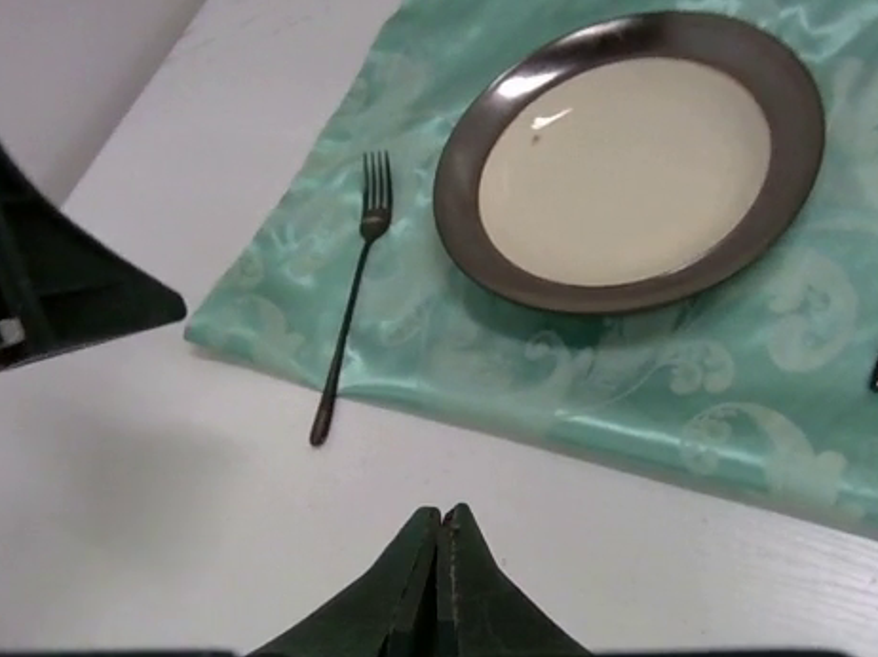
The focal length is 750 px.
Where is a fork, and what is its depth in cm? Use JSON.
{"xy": [379, 185], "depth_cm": 51.9}
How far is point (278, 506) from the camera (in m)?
0.447
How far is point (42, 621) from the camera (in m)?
0.472
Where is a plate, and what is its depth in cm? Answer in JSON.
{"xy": [641, 156], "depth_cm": 44.9}
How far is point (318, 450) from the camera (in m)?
0.453
